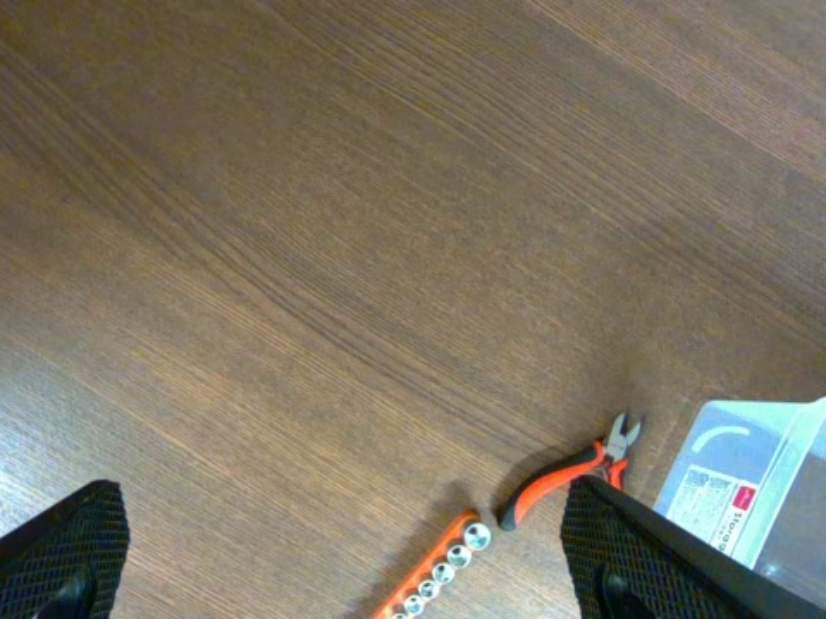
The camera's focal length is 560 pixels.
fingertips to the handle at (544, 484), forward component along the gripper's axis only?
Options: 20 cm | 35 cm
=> 20 cm
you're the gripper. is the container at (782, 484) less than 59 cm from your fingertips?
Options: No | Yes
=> Yes
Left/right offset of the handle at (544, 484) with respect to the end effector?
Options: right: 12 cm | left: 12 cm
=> right: 12 cm
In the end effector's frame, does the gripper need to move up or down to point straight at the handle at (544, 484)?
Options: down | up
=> down
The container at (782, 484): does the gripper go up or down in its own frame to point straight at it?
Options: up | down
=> down
